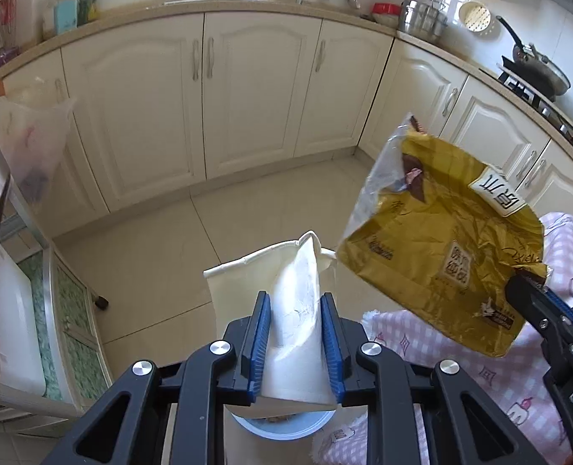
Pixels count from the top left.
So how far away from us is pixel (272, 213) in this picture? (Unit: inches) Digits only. 41.8
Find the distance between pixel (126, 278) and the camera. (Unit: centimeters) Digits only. 77.9
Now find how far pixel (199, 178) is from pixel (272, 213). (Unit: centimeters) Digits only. 33.2
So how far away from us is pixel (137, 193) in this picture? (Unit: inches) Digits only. 34.2
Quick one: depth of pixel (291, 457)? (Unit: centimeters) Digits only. 51.6
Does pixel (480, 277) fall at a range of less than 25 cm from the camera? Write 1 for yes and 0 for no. 1
